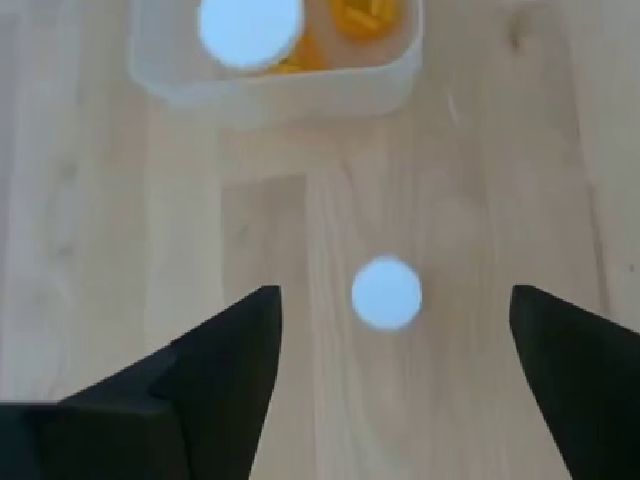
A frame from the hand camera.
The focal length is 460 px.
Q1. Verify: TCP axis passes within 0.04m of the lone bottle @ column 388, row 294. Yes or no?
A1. Yes

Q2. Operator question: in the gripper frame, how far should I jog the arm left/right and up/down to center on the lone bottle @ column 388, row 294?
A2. 0.001m right, 0.022m down

